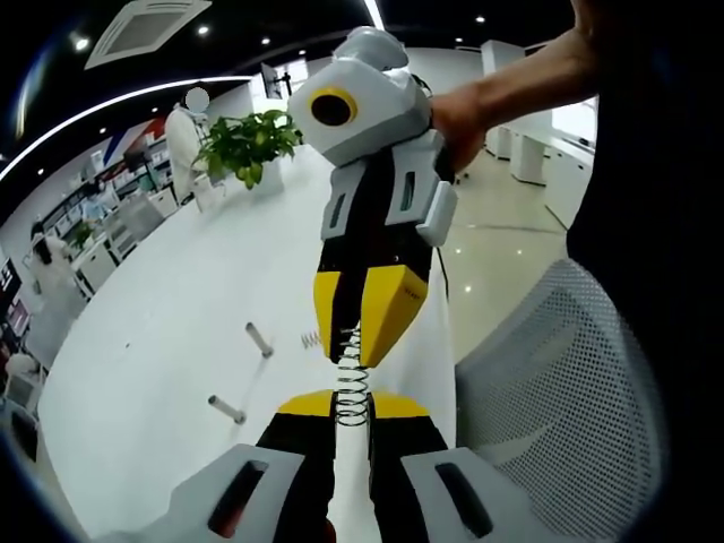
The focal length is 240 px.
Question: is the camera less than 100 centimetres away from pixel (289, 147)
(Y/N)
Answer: Y

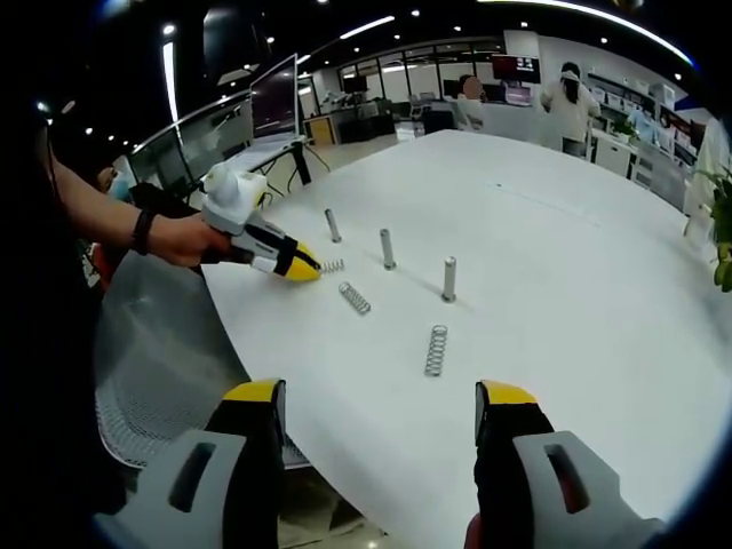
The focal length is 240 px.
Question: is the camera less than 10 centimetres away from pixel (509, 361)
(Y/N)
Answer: N

